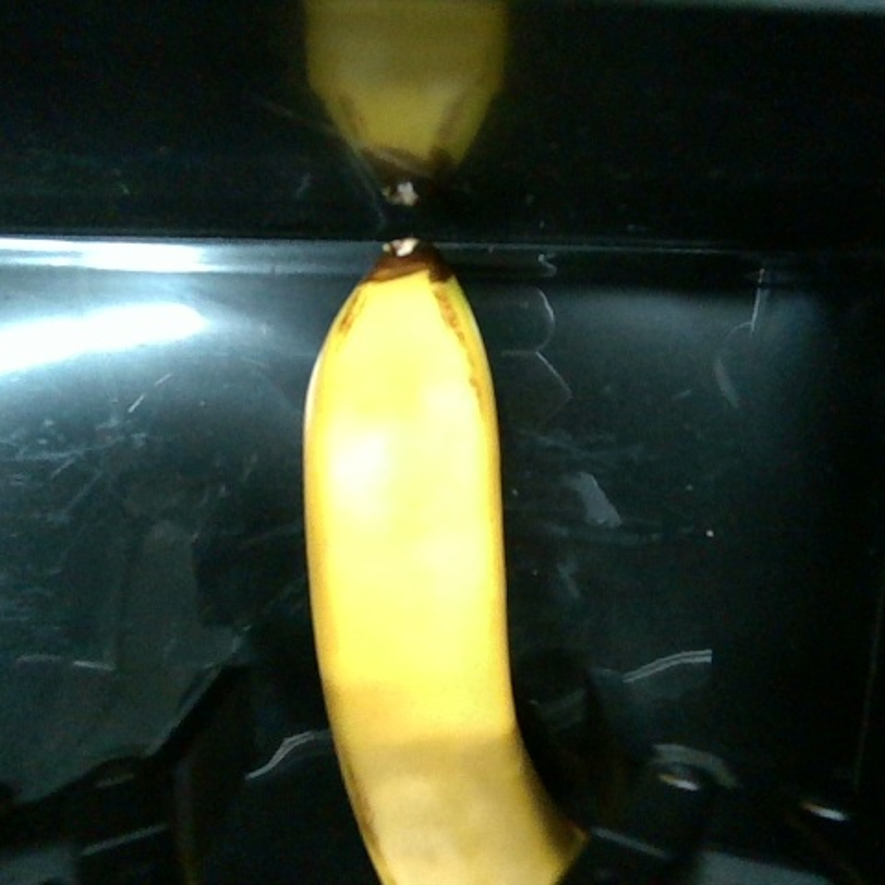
I need to move sideways to line up with the banana at pixel 450,802, and the move is 0.8 cm to the right.
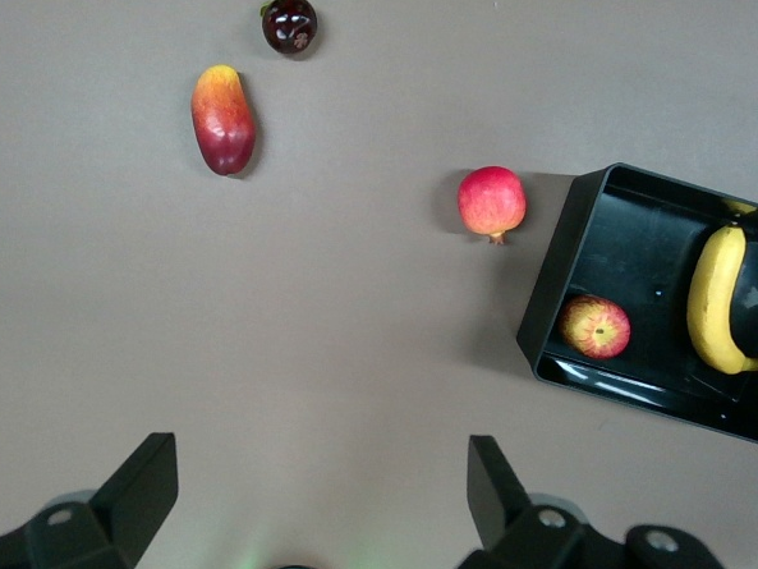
I need to move sideways to line up with the red fruit at pixel 490,194, and the move is 15.7 cm to the right.
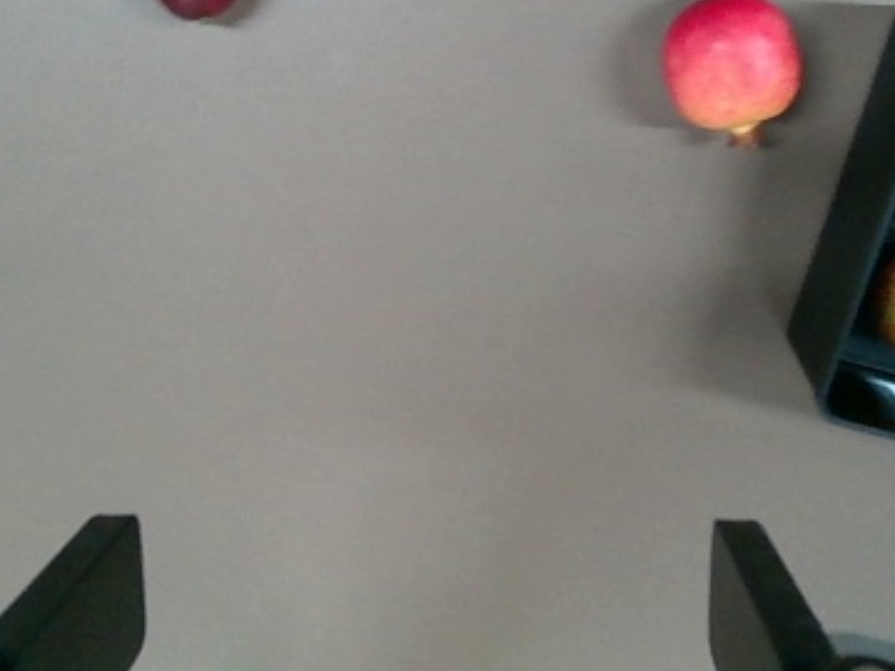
I need to move sideways to line up with the red fruit at pixel 731,58, and the move is 14.0 cm to the right.
